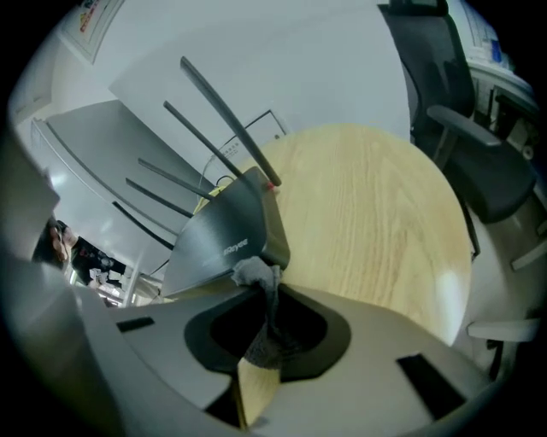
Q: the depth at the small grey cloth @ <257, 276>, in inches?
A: 4
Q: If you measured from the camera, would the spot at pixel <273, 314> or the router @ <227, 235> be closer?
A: spot at pixel <273, 314>
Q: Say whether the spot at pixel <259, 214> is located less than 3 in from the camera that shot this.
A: No.
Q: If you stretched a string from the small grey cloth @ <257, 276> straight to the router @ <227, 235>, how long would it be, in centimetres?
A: 6
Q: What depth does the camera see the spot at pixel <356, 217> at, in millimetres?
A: 113
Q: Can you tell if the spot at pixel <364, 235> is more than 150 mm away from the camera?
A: No.
